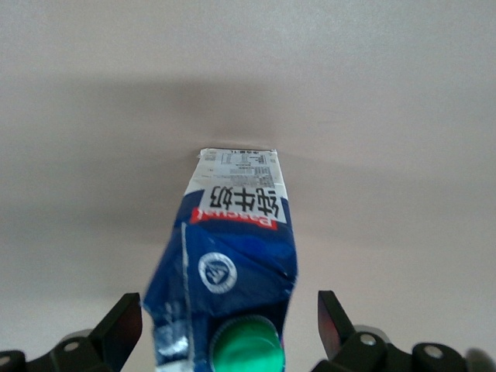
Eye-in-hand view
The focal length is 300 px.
Is the green cap positioned less than 3 cm from the arm's fingertips? Reply YES or NO.
NO
Side offset from my fingertips to the carton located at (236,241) in cm?
0.4 cm to the right
